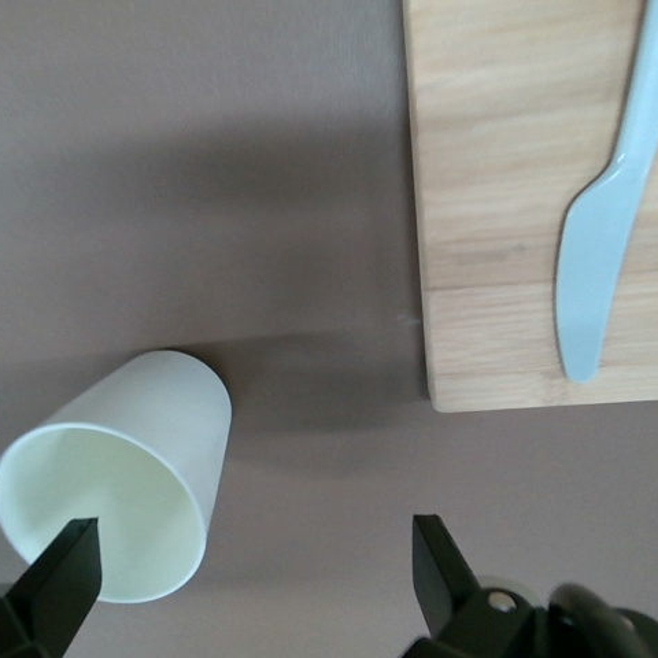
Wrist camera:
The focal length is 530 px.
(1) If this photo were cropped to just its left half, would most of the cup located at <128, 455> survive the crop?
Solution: yes
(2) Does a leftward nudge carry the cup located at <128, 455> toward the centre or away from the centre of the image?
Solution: away from the centre
